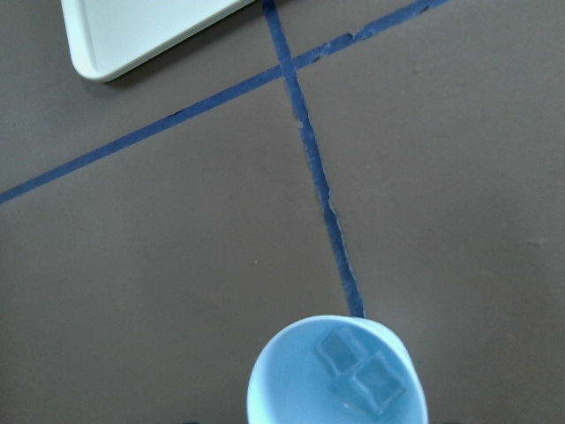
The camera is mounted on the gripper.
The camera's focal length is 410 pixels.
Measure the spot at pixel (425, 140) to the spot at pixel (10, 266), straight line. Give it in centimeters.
The distance is about 36.0 cm.
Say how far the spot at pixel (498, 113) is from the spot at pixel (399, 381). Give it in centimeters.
They're about 16.7 cm apart.
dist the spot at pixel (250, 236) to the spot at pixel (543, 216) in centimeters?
Straight line: 17.9 cm.
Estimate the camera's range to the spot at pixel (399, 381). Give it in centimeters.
Around 22.9 cm.
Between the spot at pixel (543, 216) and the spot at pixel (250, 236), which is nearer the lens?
The nearer one is the spot at pixel (543, 216).
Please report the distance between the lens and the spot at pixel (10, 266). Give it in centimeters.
Its depth is about 36.1 cm.
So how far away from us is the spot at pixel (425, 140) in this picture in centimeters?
25.5 cm.
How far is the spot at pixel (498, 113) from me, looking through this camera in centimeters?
24.3 cm, roughly.
